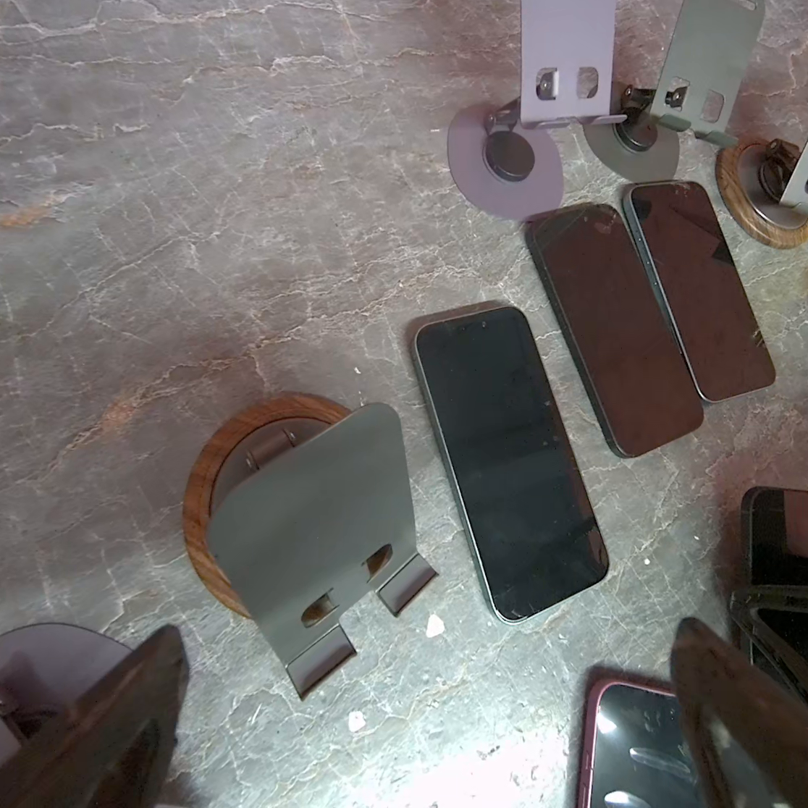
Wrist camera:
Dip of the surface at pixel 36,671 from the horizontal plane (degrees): 0°
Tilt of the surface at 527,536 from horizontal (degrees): 1°
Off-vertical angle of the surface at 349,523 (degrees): 34°
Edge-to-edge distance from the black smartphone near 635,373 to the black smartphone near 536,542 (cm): 2.7 cm
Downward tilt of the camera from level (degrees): 71°
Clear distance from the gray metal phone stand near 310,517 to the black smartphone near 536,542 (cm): 2.9 cm
